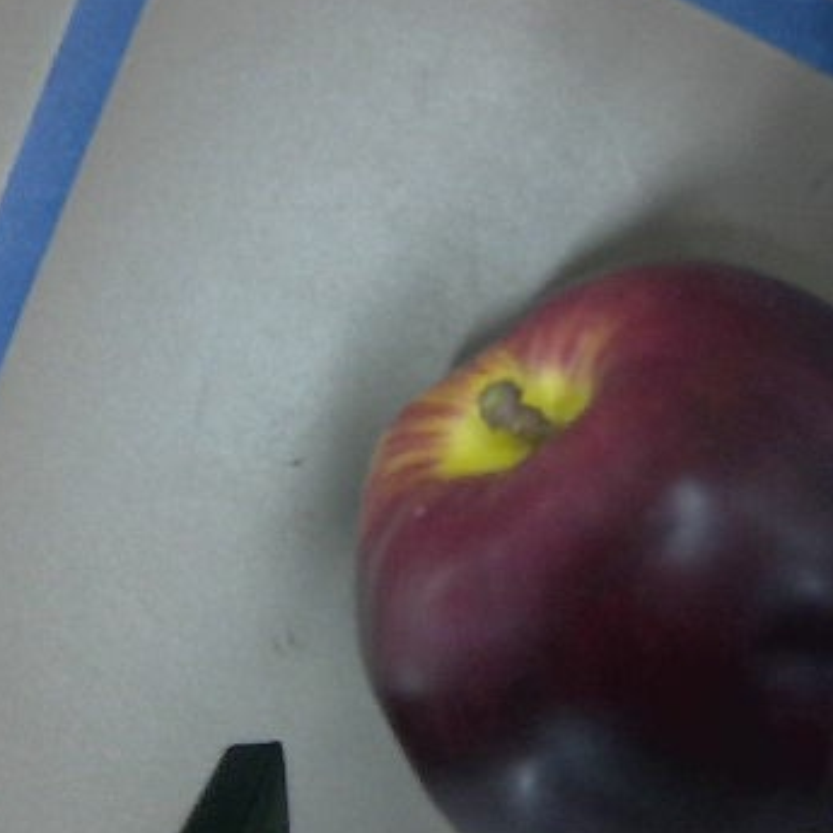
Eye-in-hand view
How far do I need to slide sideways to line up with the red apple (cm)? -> 0.5 right
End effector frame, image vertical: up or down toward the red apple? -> up
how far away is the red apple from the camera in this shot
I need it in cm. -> 12.9
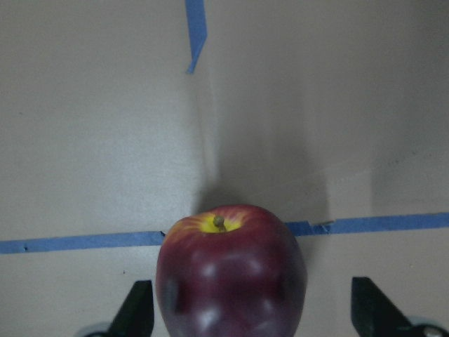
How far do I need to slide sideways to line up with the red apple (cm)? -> 0.9 left
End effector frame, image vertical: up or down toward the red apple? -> up
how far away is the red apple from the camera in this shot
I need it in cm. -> 14.2
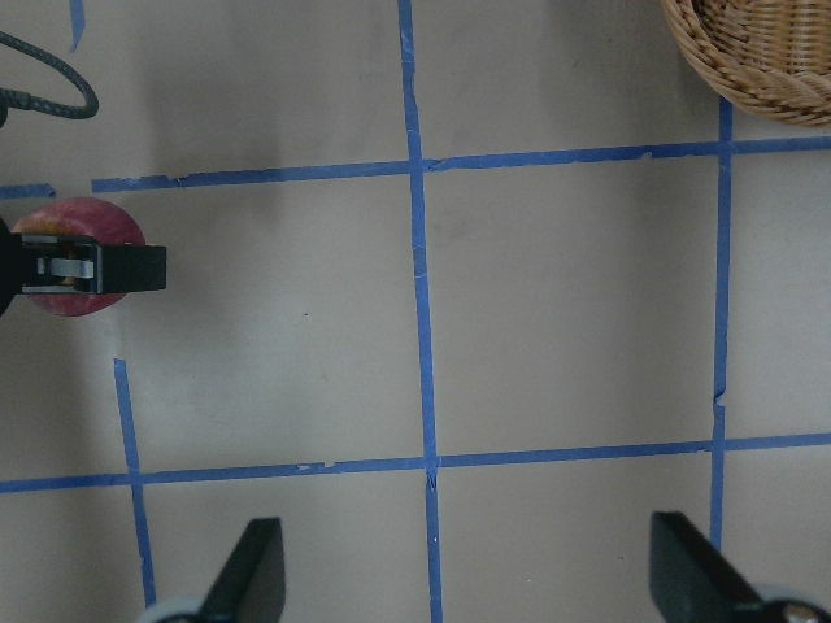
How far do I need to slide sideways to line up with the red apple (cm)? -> 22.9 left
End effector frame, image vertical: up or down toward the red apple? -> up
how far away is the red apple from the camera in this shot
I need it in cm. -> 40.3
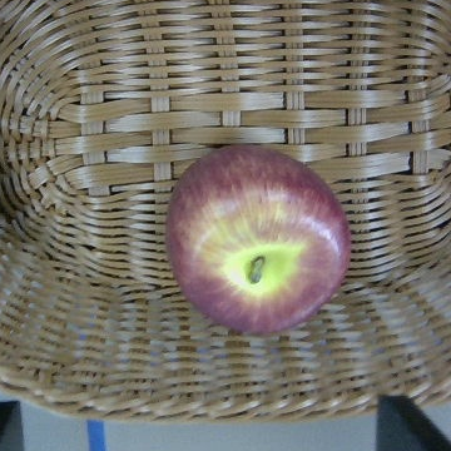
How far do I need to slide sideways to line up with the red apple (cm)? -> 3.0 right
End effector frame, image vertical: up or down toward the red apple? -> up
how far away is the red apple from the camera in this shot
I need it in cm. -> 23.4
